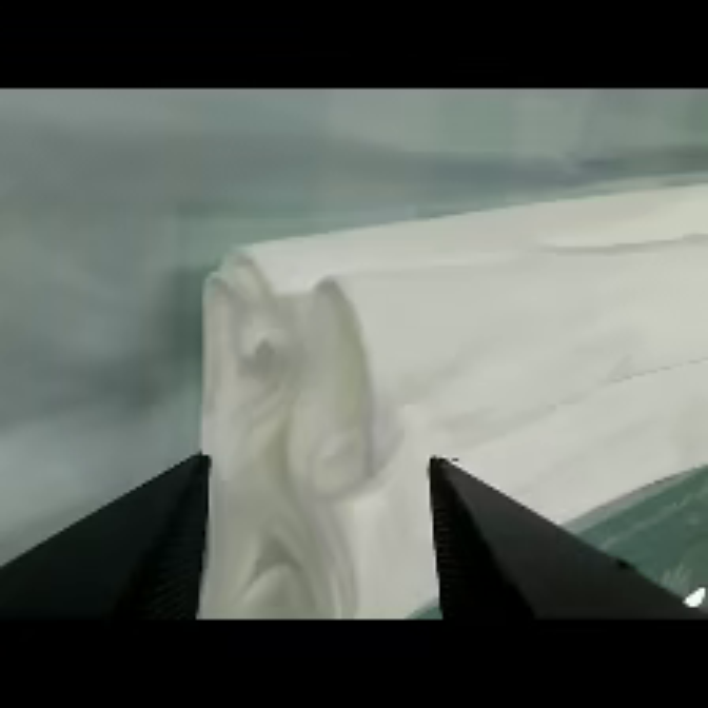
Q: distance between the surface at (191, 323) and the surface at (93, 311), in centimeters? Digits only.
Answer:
2.5
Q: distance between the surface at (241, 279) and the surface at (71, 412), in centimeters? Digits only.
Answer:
5.0
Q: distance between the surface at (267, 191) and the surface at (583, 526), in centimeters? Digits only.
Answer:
26.1
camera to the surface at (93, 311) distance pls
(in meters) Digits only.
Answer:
0.155
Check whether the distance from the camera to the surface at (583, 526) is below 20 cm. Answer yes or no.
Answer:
No
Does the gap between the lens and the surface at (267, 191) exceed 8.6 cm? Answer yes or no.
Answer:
Yes
